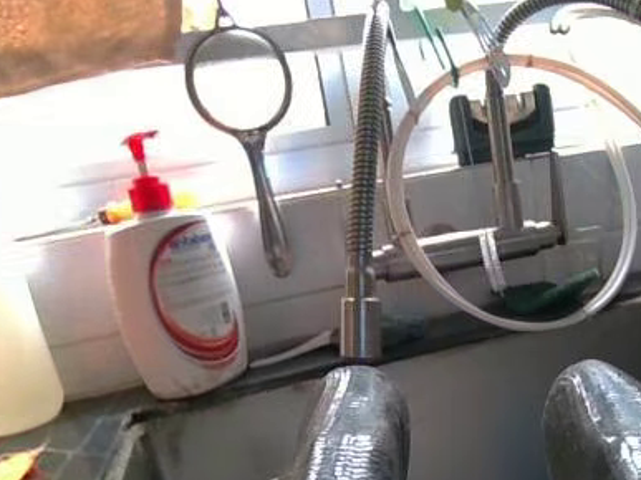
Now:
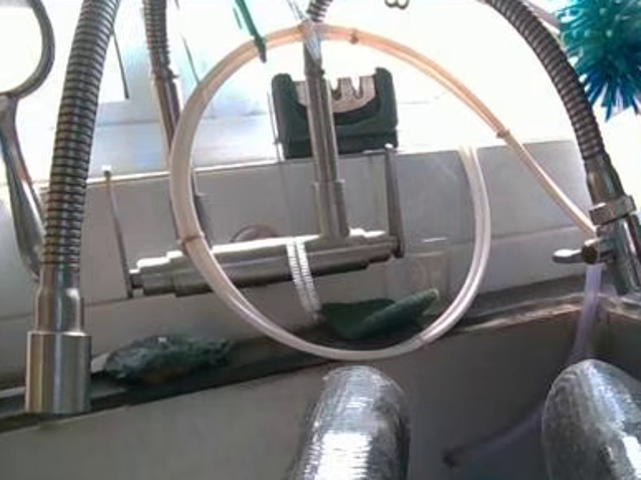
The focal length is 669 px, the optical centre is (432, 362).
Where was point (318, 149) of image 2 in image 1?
[497, 156]
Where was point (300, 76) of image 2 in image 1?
[480, 97]
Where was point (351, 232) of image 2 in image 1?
[525, 224]
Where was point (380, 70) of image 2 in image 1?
[539, 86]
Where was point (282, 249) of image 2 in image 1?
[474, 239]
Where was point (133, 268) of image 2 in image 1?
hidden
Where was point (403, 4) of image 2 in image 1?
[565, 30]
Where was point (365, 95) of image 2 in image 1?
[527, 108]
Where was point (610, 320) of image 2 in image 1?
out of view
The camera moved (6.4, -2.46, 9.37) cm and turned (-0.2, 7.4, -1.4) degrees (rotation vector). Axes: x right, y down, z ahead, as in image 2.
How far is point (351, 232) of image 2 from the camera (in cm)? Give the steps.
Match in image 1: (525, 224)
Lens distortion: small
Corrected for the turn = (525, 224) rotated by (0.2, -7.4, 1.4) degrees = (441, 224)
Parallax in x = 441 - 351 = 90 px
Pixels from centre = 441 - 432 = 9 px
Depth = (focal length * move right - pixels from centre * move ahead) / parallax = (669 * 6.4 - 9 * 9.37) / 90 = (4281.6 - 84.33) / 90 = 4197.27 / 90 = 46.6 cm
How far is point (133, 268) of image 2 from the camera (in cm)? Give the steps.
Match in image 1: hidden, so can't triangulate
Depth by eye ≈ 43.0 cm
